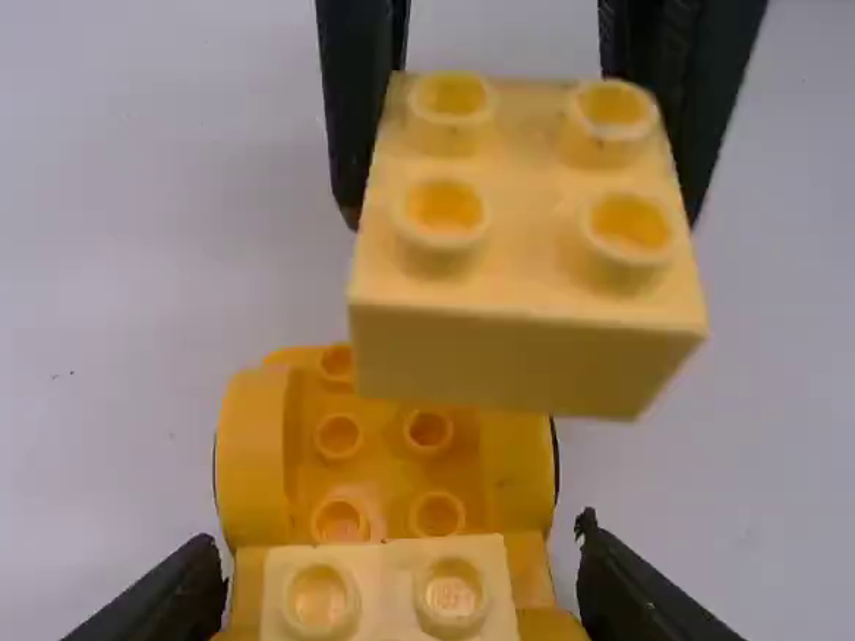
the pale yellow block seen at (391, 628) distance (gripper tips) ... 2.4 cm
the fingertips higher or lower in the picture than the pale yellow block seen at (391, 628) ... higher
